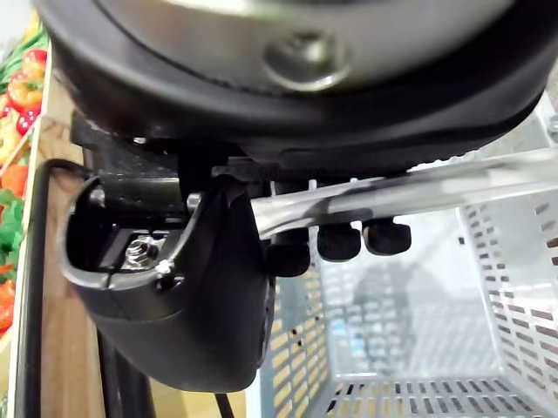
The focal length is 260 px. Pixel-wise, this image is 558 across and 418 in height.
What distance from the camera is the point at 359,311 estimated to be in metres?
0.345

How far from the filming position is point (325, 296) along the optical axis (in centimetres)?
35.6

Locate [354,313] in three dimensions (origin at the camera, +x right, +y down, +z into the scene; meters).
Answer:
(0.092, 0.132, 0.346)

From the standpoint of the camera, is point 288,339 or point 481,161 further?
point 288,339

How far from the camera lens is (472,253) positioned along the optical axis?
12.47 inches

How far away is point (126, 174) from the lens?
5.8 cm

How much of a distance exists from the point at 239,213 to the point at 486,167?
0.278 feet

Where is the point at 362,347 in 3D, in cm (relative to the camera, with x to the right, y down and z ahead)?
(10.0, 17.1, 33.7)

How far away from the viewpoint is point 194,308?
56mm

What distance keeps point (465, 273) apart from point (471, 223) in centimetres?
6.1

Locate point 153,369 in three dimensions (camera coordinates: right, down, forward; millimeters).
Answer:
(-35, 42, 70)

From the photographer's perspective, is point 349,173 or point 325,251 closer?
point 349,173

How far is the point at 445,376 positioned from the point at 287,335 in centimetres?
19.9

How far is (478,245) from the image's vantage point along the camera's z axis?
0.305 m

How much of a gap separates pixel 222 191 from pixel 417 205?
0.068 m

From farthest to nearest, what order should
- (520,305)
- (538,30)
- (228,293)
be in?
1. (520,305)
2. (228,293)
3. (538,30)

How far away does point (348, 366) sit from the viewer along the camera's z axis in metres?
0.336

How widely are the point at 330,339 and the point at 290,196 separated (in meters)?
0.305

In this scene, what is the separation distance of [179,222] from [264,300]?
4.5 cm

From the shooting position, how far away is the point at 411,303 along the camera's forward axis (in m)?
0.329

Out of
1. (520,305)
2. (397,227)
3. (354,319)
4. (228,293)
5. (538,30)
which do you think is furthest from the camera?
(354,319)

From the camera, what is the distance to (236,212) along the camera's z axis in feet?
0.230

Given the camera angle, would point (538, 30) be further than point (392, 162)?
No
